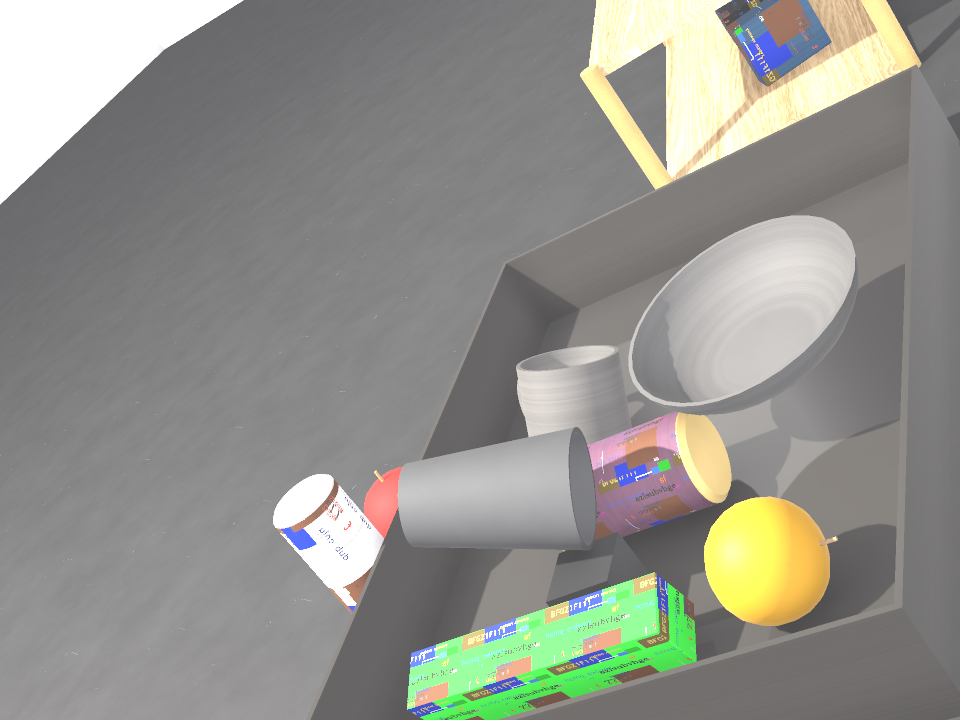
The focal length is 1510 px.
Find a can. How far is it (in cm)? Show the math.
Location: (658, 473)
Edges: (596, 492), (724, 447)
Apparent span = √((724 − 596)² + (492 − 447)²) = 136 px
Real span ≈ 9.1 cm
Depth = focal length × real span ÷ apparent span = 1510 × 9.1 ÷ 136 = 101.0 cm
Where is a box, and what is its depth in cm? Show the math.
Location: (778, 37)
Edges: (745, 57), (813, 11)
Apparent span = √((813 − 745)² + (57 − 11)²) = 82 px
Real span ≈ 7.9 cm
Depth = focal length × real span ÷ apparent span = 1510 × 7.9 ÷ 82 = 145.5 cm
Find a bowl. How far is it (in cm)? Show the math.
Location: (746, 317)
Edges: (639, 390), (853, 248)
Apparent span = √((853 − 639)² + (390 − 248)²) = 257 px
Real span ≈ 16.5 cm
Depth = focal length × real span ÷ apparent span = 1510 × 16.5 ÷ 257 = 96.9 cm
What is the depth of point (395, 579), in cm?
106.1
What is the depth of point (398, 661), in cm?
103.0
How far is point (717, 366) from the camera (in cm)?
102.1
